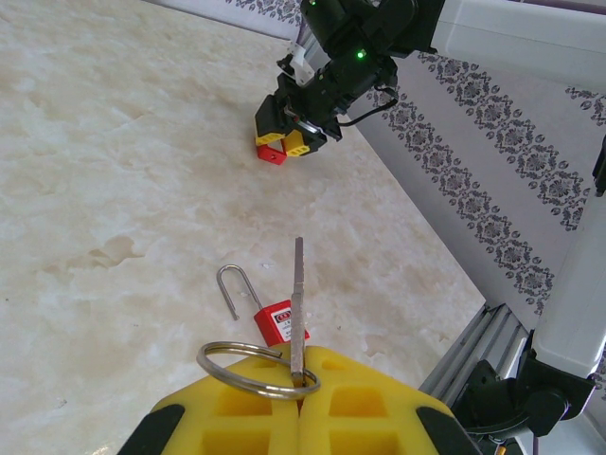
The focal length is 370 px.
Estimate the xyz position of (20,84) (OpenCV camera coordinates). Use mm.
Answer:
(-277, -146, 369)

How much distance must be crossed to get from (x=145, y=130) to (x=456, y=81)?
0.589 m

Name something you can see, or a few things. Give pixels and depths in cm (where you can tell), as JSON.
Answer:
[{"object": "red padlock", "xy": [277, 320], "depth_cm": 36.5}, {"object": "silver key", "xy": [298, 295]}]

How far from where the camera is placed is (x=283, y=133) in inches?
19.11

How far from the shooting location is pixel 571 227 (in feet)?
2.110

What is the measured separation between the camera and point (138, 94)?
0.462 meters

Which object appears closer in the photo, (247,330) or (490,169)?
(247,330)

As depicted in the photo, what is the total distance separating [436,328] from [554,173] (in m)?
0.357

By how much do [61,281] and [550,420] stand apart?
0.499 meters

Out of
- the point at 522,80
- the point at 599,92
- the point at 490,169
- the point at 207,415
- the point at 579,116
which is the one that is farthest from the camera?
the point at 490,169

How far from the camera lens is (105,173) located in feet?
1.210

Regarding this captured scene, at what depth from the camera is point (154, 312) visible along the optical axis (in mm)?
319

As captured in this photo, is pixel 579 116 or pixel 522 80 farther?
pixel 522 80

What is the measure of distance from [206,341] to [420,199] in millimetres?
612

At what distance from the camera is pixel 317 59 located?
0.888 metres

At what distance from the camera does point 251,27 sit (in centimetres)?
77.5

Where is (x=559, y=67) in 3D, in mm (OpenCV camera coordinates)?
(232, -144, 325)

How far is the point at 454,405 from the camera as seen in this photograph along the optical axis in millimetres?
471
